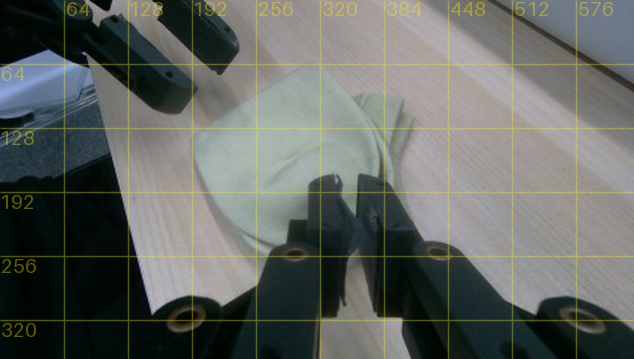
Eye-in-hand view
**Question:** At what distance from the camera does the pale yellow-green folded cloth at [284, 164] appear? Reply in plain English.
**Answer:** It's about 13.7 centimeters away.

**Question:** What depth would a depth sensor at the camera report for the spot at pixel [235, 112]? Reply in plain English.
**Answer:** Looks like 16.8 centimeters.

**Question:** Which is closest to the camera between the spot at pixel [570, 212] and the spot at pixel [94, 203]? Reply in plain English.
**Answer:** the spot at pixel [570, 212]

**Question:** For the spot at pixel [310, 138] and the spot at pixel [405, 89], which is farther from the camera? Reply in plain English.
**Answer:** The spot at pixel [405, 89] is farther.

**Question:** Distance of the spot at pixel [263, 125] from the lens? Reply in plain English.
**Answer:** The depth is 16.1 centimeters.

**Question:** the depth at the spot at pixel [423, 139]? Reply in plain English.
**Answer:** The camera is 16.0 centimeters from the spot at pixel [423, 139].

